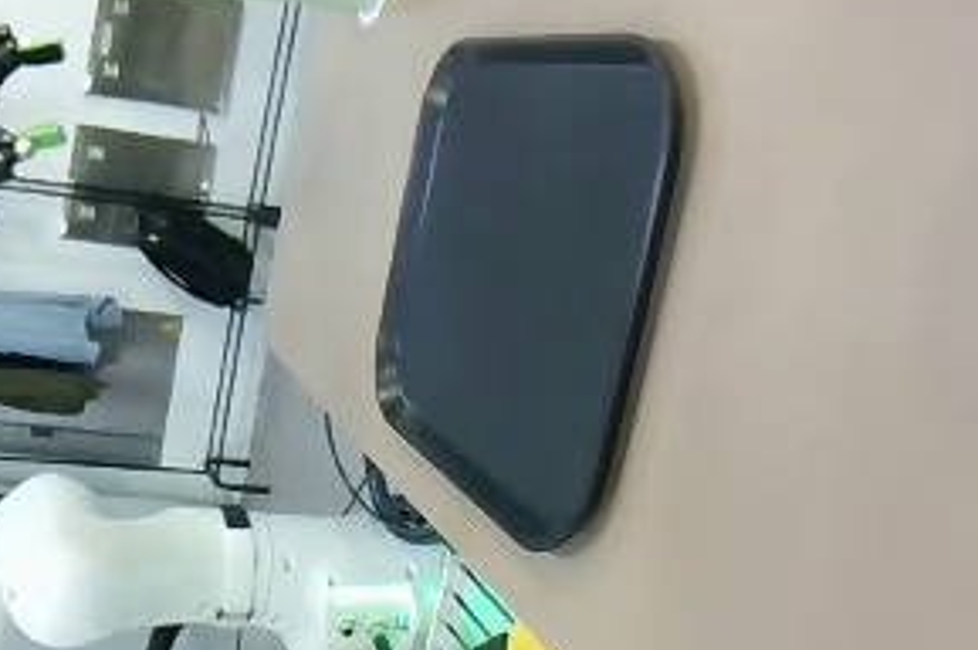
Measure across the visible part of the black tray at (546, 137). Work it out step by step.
True span ≈ 26.5 cm
Edge pixels: (477, 501), (569, 39)
Span in pixels = √((569 - 477)² + (501 - 39)²) = 471 px
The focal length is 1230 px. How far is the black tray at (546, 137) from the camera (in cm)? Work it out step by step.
Depth = focal length · true span / span in pixels = 1230 · 26.5 / 471 = 69.2 cm
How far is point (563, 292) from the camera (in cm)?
63.9
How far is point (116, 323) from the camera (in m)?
4.405
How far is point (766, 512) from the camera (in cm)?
46.6
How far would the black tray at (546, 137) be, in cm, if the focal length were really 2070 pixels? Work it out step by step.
Depth = focal length · true span / span in pixels = 2070 · 26.5 / 471 = 116.5 cm
